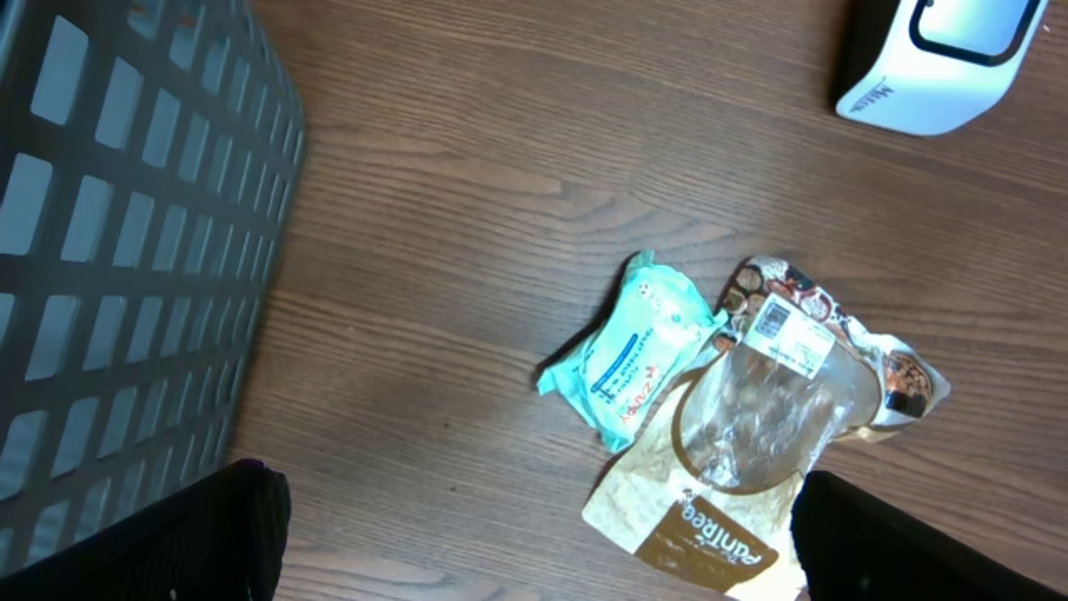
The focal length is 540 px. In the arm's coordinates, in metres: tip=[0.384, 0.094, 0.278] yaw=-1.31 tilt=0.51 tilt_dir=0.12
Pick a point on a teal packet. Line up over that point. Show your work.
Teal packet: pixel (609, 376)
Where the gripper would land: (502, 370)
Error right in the image ≈ 0.070 m
Error up in the image ≈ -0.001 m
Image right, in the arm's axes = (cos(yaw), sin(yaw)) = (cos(-1.31), sin(-1.31)) = (0.258, -0.966)
Image up, in the arm's axes = (-sin(yaw), cos(yaw)) = (0.966, 0.258)
Move = error right × image right + error up × image up = 0.070 × (0.258, -0.966) + (-0.001) × (0.966, 0.258) = (0.017, -0.068) m
Goal = tip + move = (0.384, 0.094) + (0.017, -0.068) = (0.401, 0.026) m
Distance to move = √(0.017² + (-0.068)²) = 0.070 m
Lined up to begin with (within 0.02 m)? 0.070 ≥ 0.02, so no
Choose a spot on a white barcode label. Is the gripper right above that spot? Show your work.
White barcode label: pixel (788, 336)
Where the gripper would land: (502, 370)
Error right in the image ≈ 0.191 m
Error up in the image ≈ 0.026 m
Image right, in the arm's axes = (cos(yaw), sin(yaw)) = (cos(-1.31), sin(-1.31)) = (0.258, -0.966)
Image up, in the arm's axes = (-sin(yaw), cos(yaw)) = (0.966, 0.258)
Move = error right × image right + error up × image up = 0.191 × (0.258, -0.966) + 0.026 × (0.966, 0.258) = (0.074, -0.178) m
Goal = tip + move = (0.384, 0.094) + (0.074, -0.178) = (0.458, -0.084) m
Distance to move = √(0.074² + (-0.178)²) = 0.193 m
Lined up (within 0.02 m)? 0.193 ≥ 0.02, so no
